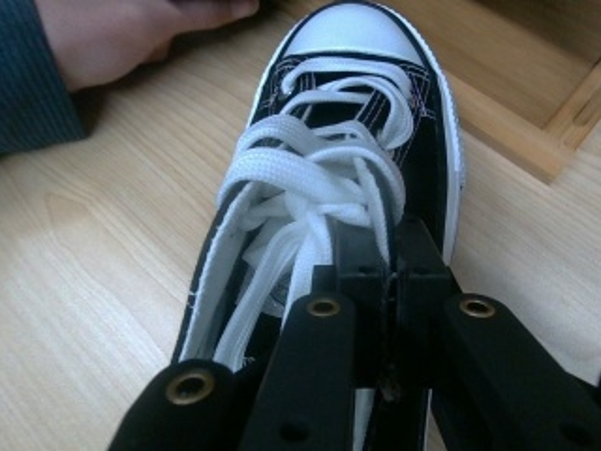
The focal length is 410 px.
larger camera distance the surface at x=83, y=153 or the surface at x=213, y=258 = The surface at x=83, y=153
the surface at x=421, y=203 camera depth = 13.7cm
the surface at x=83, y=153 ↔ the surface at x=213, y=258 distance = 18.9cm
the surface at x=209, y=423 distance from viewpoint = 5.3cm
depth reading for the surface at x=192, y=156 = 24.6cm
